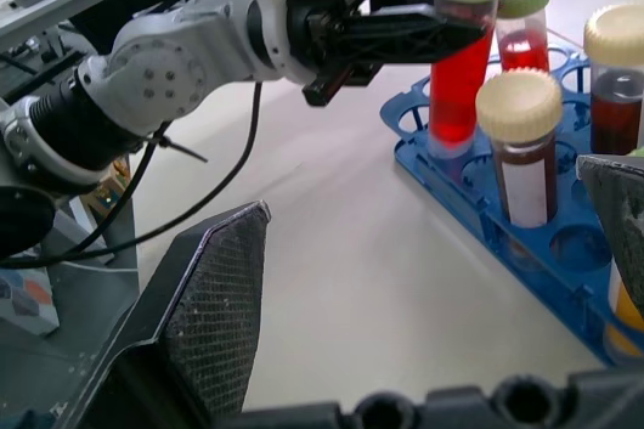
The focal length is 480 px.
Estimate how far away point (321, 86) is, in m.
0.244
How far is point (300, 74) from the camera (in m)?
0.265
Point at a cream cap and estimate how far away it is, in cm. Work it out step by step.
Pixel: (519, 101)
Endpoints: (476, 106), (561, 106)
Span in the image = 561 - 476 = 85 px
Real span ≈ 3.4 cm
Depth = focal length × real span / span in the image = 480 × 3.4 / 85 = 19.2 cm
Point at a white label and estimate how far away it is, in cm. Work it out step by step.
Pixel: (525, 180)
Endpoints: (507, 195), (545, 193)
Span in the image = √((545 - 507)² + (195 - 193)²) = 38 px
Real span ≈ 1.7 cm
Depth = focal length × real span / span in the image = 480 × 1.7 / 38 = 21.5 cm
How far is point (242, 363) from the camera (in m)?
0.079
